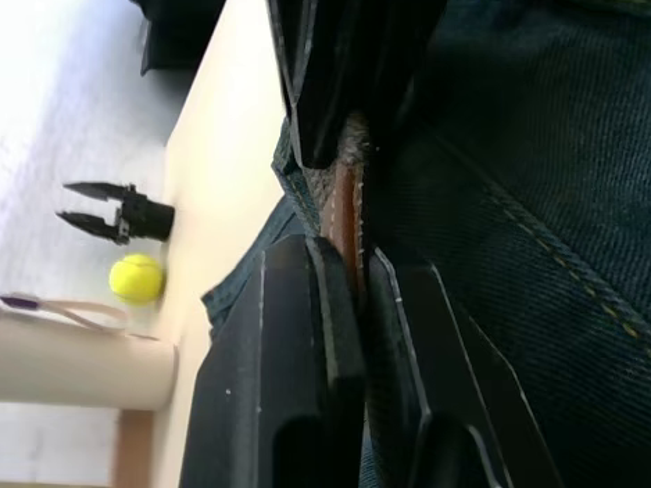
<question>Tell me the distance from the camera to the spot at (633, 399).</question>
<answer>Roughly 3.1 inches from the viewpoint.</answer>
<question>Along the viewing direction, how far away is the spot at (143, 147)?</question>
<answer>About 33.4 inches.</answer>
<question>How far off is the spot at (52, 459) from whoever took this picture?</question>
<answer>Looks like 21.3 inches.</answer>
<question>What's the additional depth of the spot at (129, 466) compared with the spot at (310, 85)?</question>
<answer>Roughly 15.7 inches farther from the camera.</answer>
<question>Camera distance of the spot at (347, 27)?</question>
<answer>It's about 4.2 inches away.</answer>
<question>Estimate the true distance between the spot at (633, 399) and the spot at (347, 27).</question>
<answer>About 3.2 inches.</answer>
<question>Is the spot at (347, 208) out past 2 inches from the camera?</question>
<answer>yes</answer>
